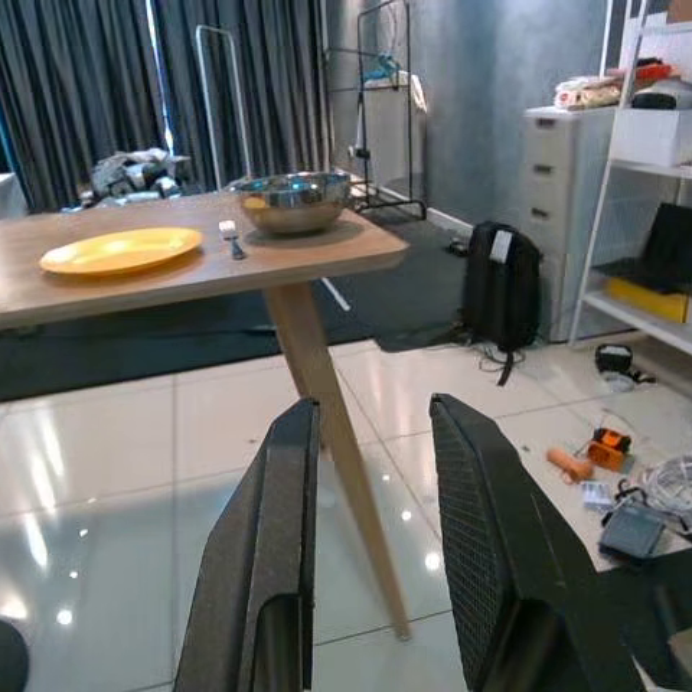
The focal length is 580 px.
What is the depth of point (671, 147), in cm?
142.6
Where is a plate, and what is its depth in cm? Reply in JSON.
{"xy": [130, 251], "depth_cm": 80.7}
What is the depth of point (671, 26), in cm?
140.0
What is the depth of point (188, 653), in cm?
6.1
